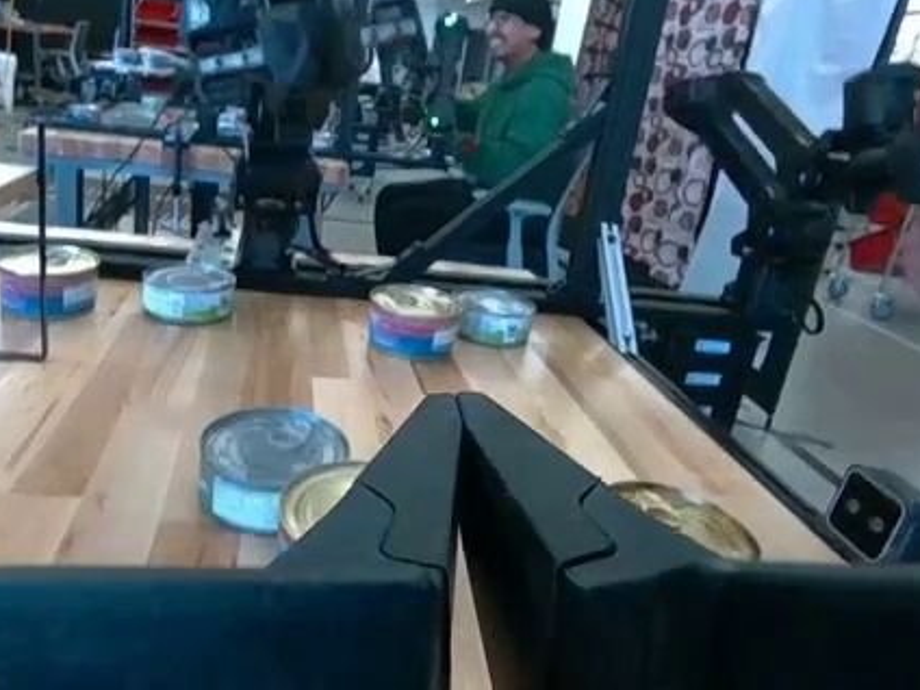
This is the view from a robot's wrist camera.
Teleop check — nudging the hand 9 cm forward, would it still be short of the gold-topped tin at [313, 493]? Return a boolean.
true
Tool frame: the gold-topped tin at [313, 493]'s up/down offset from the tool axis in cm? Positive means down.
+15
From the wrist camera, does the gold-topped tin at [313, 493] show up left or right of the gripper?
left
